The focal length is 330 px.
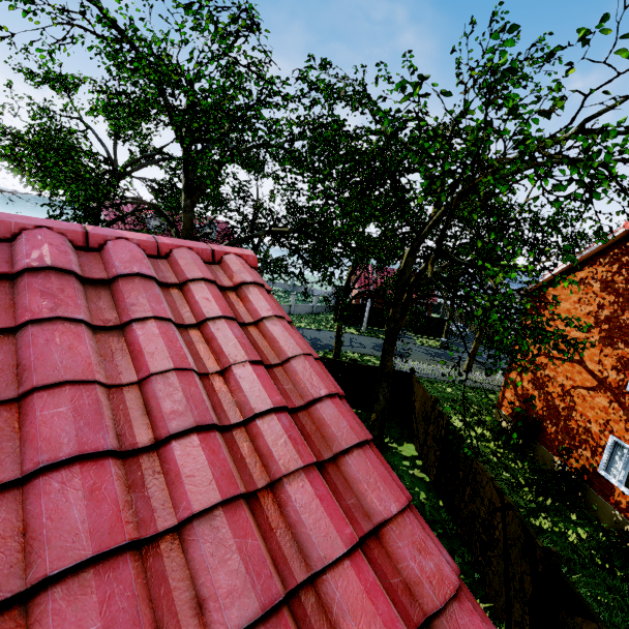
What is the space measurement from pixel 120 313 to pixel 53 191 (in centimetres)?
974

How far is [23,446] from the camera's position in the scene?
149cm

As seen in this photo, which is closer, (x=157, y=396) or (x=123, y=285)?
(x=157, y=396)

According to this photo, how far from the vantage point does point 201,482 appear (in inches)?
66.7

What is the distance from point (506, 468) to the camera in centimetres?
1352

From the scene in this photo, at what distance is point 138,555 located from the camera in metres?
1.43

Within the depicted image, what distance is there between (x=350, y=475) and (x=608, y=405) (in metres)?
13.7

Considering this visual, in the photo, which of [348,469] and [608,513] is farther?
[608,513]

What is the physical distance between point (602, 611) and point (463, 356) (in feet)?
86.0

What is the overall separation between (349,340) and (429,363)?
7.36 m

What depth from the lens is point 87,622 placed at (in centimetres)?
117

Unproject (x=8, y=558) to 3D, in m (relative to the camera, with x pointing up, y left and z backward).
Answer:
(-0.92, 1.16, -1.24)

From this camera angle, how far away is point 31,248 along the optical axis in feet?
7.64

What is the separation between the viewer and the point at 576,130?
28.6ft

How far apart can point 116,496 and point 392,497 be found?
1.64 metres

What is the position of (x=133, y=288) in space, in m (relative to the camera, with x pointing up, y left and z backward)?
(0.20, 1.39, -2.53)

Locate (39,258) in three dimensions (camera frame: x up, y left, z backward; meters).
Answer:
(0.39, 1.91, -2.27)

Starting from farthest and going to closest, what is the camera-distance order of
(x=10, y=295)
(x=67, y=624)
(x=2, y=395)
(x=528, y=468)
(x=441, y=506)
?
1. (x=528, y=468)
2. (x=441, y=506)
3. (x=10, y=295)
4. (x=2, y=395)
5. (x=67, y=624)

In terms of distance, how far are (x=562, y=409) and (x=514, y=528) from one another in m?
8.45

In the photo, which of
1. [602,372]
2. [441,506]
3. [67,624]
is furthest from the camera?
[602,372]

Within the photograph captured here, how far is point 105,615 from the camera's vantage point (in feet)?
3.94

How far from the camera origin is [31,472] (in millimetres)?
1417
